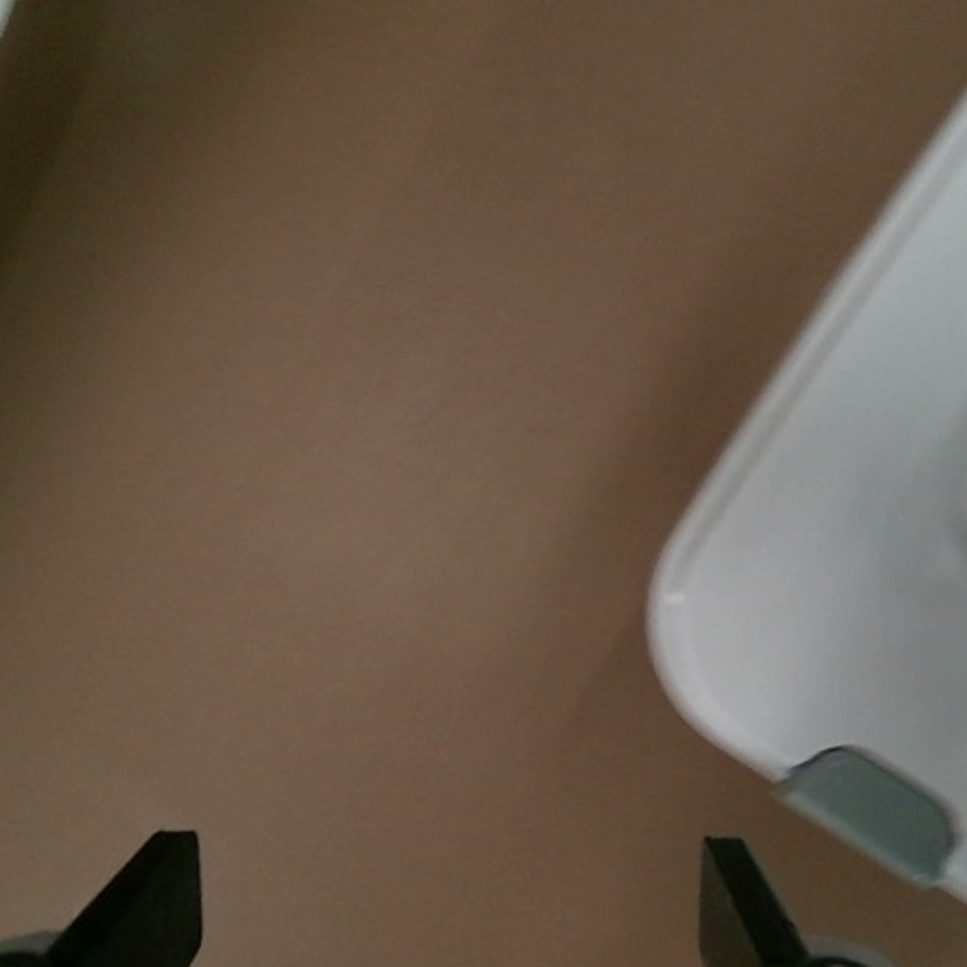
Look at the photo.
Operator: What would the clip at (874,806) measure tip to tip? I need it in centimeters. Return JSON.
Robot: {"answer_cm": 6.4}
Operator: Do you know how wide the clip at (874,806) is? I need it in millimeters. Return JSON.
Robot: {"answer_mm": 32}
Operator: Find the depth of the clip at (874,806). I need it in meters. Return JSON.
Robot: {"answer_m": 0.314}
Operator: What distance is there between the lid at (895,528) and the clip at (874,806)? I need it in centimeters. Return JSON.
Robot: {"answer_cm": 10.4}
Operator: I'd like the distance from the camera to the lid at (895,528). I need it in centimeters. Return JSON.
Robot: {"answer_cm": 30.1}
